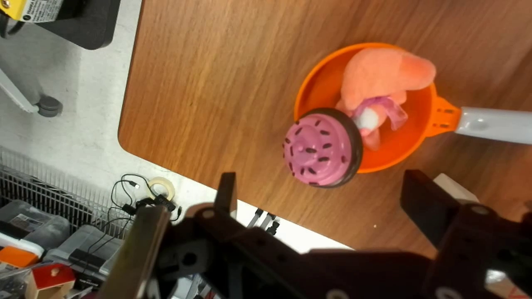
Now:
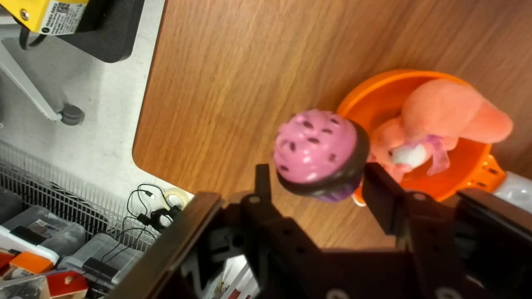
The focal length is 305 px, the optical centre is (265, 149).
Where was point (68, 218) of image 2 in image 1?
[51, 211]
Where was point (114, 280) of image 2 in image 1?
[101, 269]
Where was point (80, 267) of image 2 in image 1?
[66, 259]
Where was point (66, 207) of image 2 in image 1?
[48, 200]
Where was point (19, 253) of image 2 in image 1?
[2, 248]
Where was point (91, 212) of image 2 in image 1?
[75, 205]
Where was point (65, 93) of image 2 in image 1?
[40, 84]
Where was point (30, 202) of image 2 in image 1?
[10, 197]
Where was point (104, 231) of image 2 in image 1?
[88, 222]
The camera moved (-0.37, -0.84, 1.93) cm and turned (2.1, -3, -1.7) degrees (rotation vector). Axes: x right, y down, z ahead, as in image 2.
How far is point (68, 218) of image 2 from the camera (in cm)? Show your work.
In image 1: (51, 211)
Lens distortion: small
With the camera's turn undone = (51, 211) rotated by (-2.1, 3, 1.7) degrees = (71, 214)
Parallax in y = 214 − 218 = -4 px, too small to triangulate
Depth ≈ 128.5 cm
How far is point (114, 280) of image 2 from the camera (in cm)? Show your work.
In image 1: (101, 269)
Lens distortion: small
With the camera's turn undone = (101, 269) rotated by (-2.1, 3, 1.7) degrees = (115, 274)
Parallax in y = 274 − 280 = -6 px, too small to triangulate
Depth ≈ 106.5 cm
